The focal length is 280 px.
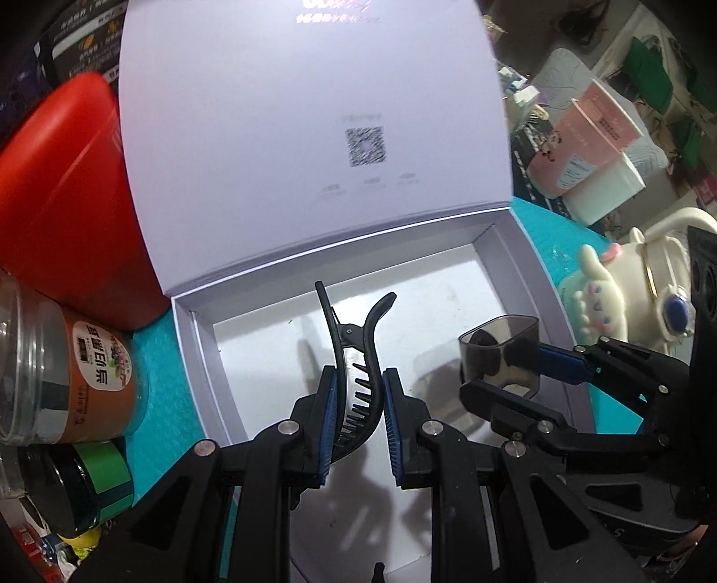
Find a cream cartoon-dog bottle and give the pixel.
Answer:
(628, 296)

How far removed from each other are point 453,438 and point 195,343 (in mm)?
123

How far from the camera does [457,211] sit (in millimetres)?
151

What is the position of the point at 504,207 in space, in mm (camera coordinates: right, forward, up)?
(104, 165, 67)

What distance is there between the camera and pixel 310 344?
16.9 cm

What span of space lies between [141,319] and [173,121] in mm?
125

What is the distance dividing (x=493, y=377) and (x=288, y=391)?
0.117 metres

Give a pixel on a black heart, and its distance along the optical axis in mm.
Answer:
(495, 357), 120 mm

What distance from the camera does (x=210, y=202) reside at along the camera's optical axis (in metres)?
0.100

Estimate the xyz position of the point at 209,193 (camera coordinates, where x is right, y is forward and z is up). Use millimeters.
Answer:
(-63, 99, 47)

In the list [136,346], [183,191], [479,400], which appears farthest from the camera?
[136,346]

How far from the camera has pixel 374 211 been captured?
131mm

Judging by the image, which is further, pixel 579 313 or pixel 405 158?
pixel 579 313

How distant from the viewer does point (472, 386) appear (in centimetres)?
11.5

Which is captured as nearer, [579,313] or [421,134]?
[421,134]

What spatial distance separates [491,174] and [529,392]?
0.135 meters

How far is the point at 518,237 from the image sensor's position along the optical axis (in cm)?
16.9

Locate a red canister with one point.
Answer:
(63, 193)

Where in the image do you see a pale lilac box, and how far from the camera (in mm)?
(204, 368), 123 mm

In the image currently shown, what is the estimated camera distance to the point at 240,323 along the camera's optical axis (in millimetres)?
164

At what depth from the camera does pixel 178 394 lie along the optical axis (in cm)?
14.7
